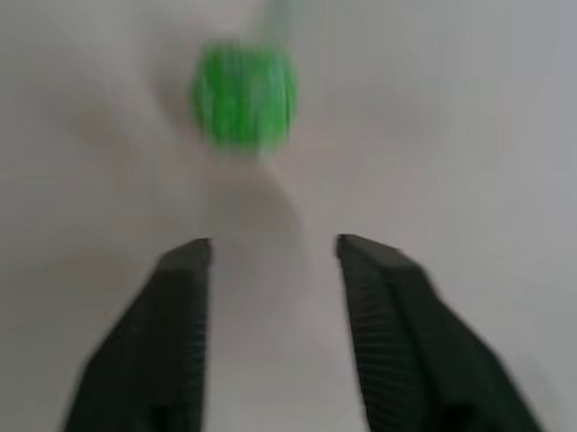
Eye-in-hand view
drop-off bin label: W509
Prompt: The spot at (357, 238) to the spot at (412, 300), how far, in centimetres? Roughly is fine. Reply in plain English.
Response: Straight line: 3cm.

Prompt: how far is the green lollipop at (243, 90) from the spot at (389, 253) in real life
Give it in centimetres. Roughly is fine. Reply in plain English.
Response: About 5cm apart.

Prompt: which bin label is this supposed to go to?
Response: it should go to the bin labelled W509.

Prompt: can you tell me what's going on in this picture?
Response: it's a blurry close-up of a pale, greyish surface with a small, roundish bright green thing near the top. two dark gripper fingers reach in from the bottom edge, and they aren't holding anything.

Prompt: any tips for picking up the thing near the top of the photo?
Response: line up over it, then close on it gently so it doesn't roll away or get crushed.

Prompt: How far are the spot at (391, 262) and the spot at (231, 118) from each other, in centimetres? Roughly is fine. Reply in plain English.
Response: Just about 5cm.

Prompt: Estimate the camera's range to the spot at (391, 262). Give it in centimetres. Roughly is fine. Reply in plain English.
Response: Its depth is about 8cm.

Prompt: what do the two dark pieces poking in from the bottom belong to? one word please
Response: gripper

